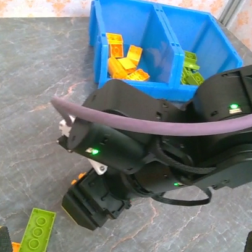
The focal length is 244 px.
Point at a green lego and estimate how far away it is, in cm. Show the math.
Position in the image: (37, 233)
Opposite edges: (24, 230), (49, 237)
Size in the image = √((49 - 24)² + (237 - 230)²) = 26 px
Physical size ≈ 3.3 cm
Distance = focal length × physical size / size in the image = 244 × 3.3 / 26 = 31.0 cm
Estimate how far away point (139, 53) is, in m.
0.600
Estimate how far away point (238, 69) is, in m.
0.192
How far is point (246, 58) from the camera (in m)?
0.771
